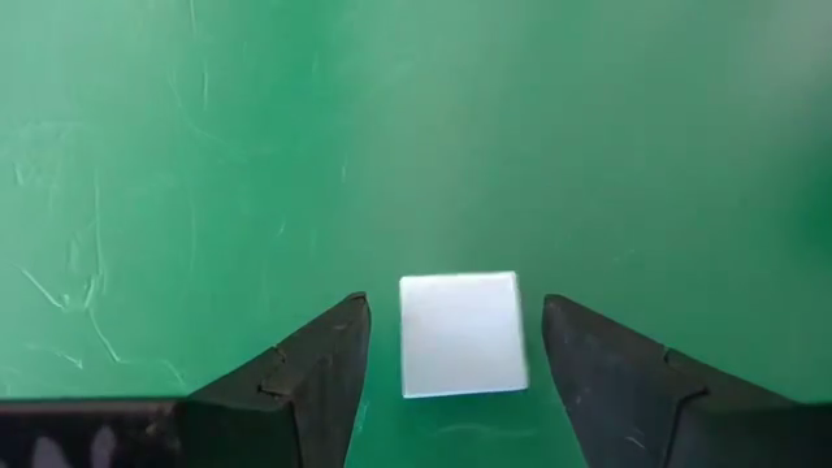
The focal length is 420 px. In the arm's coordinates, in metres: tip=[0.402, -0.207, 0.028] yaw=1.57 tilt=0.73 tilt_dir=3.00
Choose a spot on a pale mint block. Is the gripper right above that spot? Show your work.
Pale mint block: at (462, 330)
Going straight down, the gripper lands at: (458, 311)
Offset right in the picture ≈ 0.000 m
Offset up in the picture ≈ -0.006 m
Picture right, in the arm's axes = (cos(yaw), sin(yaw)) = (cos(1.57), sin(1.57)) = (0.001, 1.000)
Picture up, in the arm's axes = (-sin(yaw), cos(yaw)) = (-1.000, 0.001)
Move = offset right * picture right + offset up * picture up = 0.000 * (0.001, 1.000) + (-0.006) * (-1.000, 0.001) = (0.006, 0.000) m
Goal = tip + move = (0.402, -0.207) + (0.006, 0.000) = (0.408, -0.207) m
Length of the move = sqrt(0.006^2 + 0.000^2) = 0.006 m
Lined up (within 0.02 m)? 0.006 < 0.02, so yes
